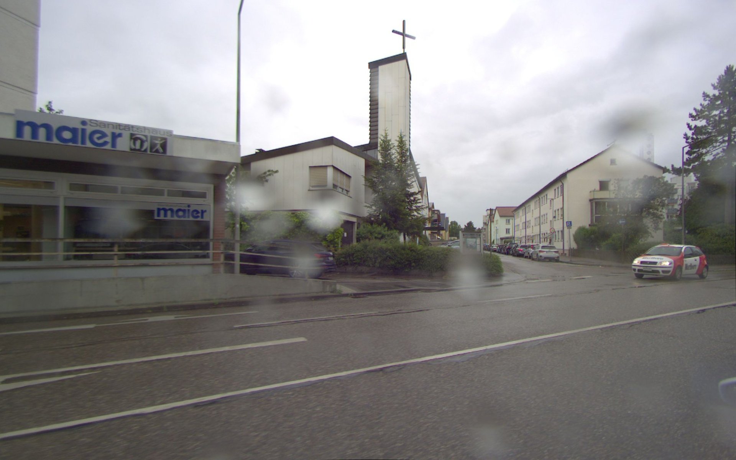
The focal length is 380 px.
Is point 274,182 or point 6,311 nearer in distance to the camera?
point 6,311

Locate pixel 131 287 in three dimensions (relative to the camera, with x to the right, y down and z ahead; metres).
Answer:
(-5.74, 1.26, 9.04)

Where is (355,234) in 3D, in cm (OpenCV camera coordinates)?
(-92, 7, 2202)

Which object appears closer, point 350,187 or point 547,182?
point 350,187

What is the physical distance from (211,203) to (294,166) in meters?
11.6

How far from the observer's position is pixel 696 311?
769 centimetres

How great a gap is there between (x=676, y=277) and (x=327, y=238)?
15053mm

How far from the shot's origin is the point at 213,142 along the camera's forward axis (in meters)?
10.2

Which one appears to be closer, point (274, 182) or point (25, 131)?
point (25, 131)

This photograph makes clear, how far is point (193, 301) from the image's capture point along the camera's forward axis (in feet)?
31.3

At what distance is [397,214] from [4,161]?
19.5 meters

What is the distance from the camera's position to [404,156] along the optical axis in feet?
96.7

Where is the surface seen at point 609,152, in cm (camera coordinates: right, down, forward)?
(2610, -847, 4131)

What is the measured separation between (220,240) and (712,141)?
137 ft

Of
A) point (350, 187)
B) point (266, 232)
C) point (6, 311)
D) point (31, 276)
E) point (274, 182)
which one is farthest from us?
point (350, 187)

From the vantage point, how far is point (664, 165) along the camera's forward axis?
37.1 meters

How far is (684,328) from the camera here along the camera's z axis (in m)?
6.24

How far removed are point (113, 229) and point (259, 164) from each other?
44.7 feet

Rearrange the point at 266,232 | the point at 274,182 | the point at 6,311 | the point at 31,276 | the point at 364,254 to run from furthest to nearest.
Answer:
the point at 274,182
the point at 266,232
the point at 364,254
the point at 31,276
the point at 6,311

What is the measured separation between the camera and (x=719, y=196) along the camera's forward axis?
35683 mm

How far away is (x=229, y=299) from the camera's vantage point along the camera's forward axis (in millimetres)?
9887

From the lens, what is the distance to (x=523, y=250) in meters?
40.7

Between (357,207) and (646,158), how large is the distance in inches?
1310
